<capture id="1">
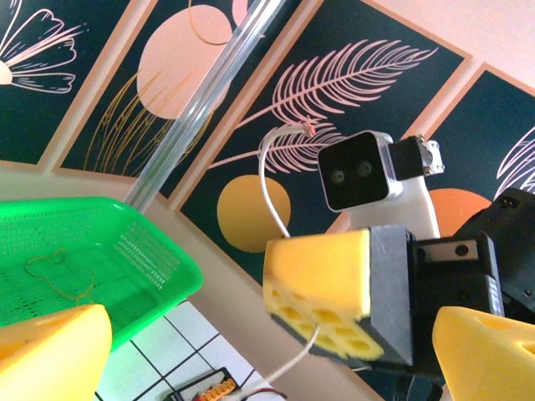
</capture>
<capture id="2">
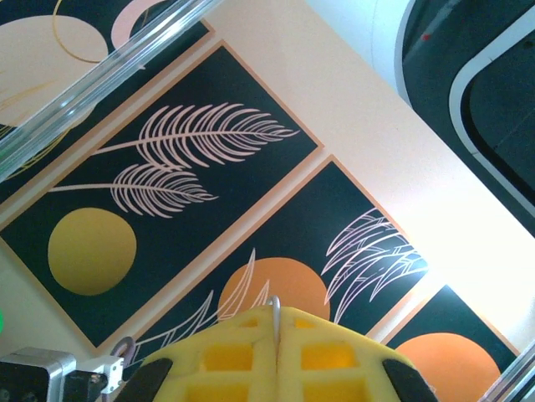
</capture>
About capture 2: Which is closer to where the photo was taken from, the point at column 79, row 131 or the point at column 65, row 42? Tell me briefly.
The point at column 65, row 42 is nearer the lens.
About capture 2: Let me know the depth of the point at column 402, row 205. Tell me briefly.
Looks like 0.693 m.
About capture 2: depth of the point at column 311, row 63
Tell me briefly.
About 0.721 m.
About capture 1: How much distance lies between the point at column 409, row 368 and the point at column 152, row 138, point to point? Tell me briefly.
Around 0.722 m, point to point.
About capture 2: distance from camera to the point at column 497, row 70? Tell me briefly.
I'd estimate 1.924 m.
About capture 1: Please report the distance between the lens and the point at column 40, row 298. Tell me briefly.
0.480 m or so.
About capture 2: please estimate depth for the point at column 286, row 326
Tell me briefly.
Around 0.079 m.
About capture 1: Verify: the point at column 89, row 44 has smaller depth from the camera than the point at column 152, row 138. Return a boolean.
True
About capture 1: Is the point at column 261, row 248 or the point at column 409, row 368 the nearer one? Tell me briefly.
That's the point at column 409, row 368.
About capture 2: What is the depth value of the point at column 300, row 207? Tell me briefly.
The depth is 0.689 m.
